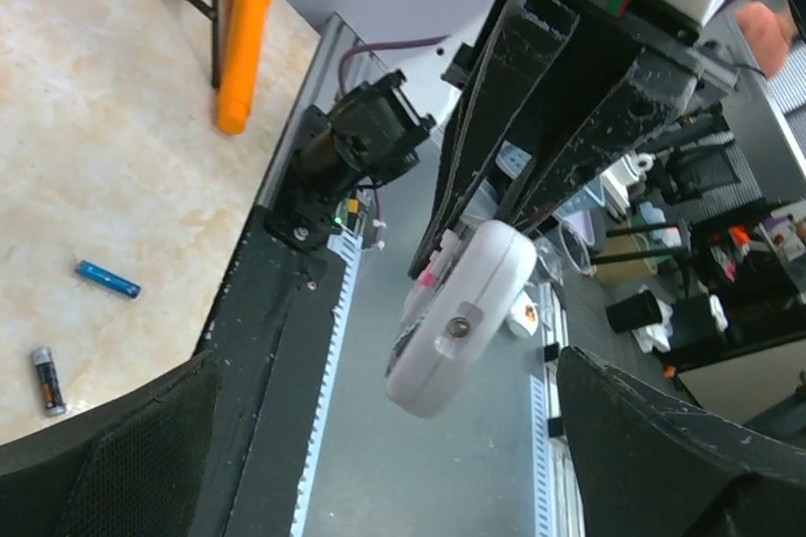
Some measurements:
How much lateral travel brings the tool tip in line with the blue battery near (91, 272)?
205 millimetres to the left

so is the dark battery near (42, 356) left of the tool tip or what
Yep

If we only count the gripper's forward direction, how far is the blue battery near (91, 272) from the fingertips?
171 millimetres

